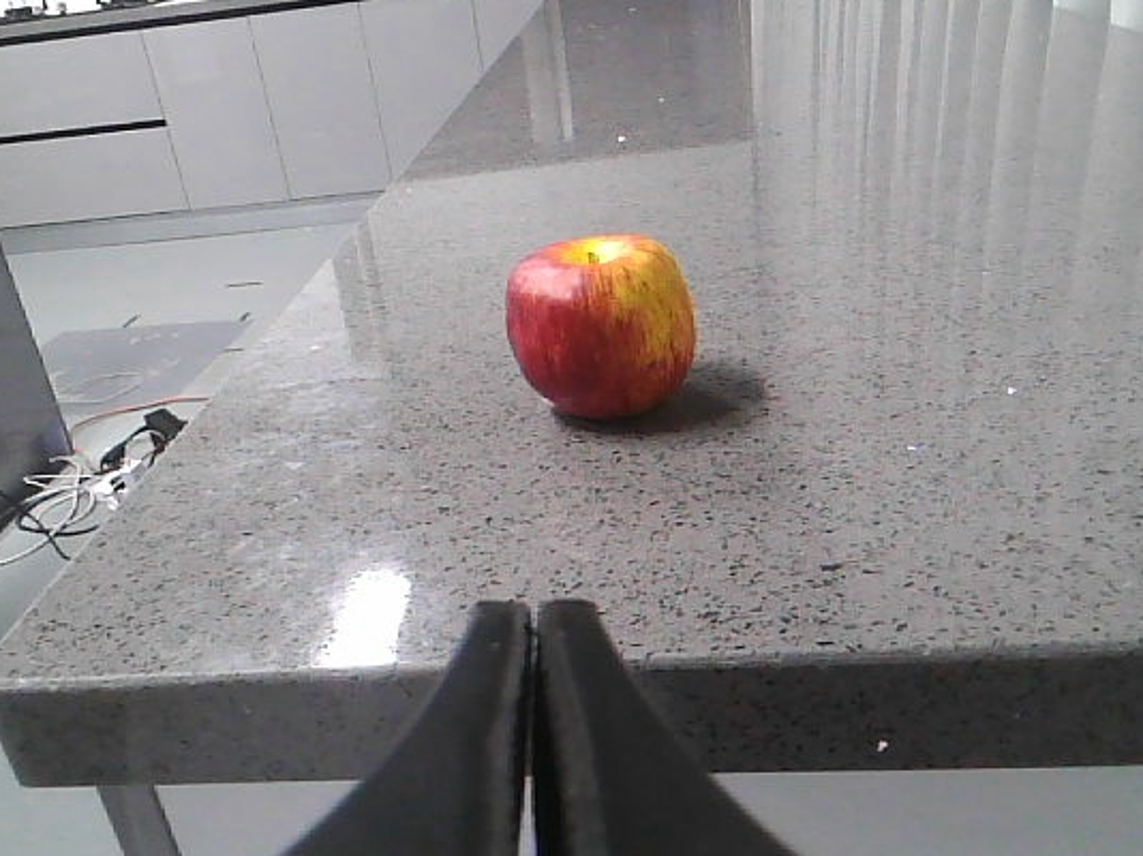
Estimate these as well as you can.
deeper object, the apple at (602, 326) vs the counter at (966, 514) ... The apple.
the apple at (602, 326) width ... 0.069 m.
